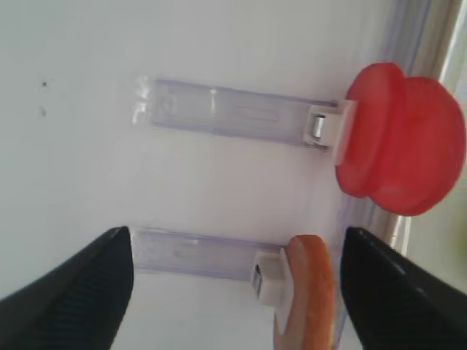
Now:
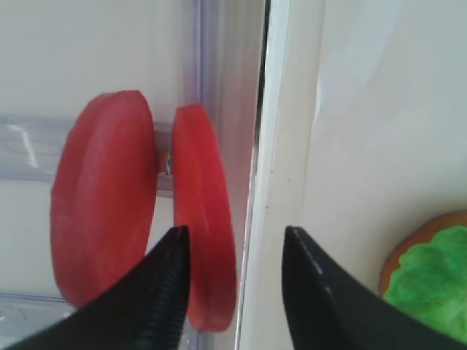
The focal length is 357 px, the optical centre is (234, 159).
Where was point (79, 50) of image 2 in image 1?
[306, 49]
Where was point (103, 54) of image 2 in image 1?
[322, 53]
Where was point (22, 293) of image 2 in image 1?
[207, 234]
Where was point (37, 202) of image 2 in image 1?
[244, 156]
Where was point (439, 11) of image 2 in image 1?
out of view
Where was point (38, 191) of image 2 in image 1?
[247, 147]
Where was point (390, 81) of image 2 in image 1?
out of view
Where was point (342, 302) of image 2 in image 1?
on the gripper
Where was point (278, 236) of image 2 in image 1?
hidden
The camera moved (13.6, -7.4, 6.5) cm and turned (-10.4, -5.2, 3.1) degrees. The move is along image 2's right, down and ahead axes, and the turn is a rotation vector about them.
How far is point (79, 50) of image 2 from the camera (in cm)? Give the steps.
Match in image 1: (306, 49)
Lens distortion: small
Without the rotation = (306, 49) rotated by (10.4, 5.2, -3.1) degrees = (339, -36)
Shift in x = 339 - 79 = 260 px
Pixels from centre = 339 - 234 = 105 px
Depth = (focal length * move right - pixels from centre * move ahead) / shift = (357 * 13.6 - 105 * 6.5) / 260 = (4855.2 - 682.5) / 260 = 4172.7 / 260 = 16.0 cm
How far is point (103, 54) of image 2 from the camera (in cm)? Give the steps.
Match in image 1: (322, 53)
Lens distortion: small
Without the rotation = (322, 53) rotated by (10.4, 5.2, -3.1) degrees = (357, -33)
Shift in x = 357 - 103 = 254 px
Pixels from centre = 357 - 234 = 123 px
Depth = (focal length * move right - pixels from centre * move ahead) / shift = (357 * 13.6 - 123 * 6.5) / 254 = (4855.2 - 799.5) / 254 = 4055.7 / 254 = 16.0 cm
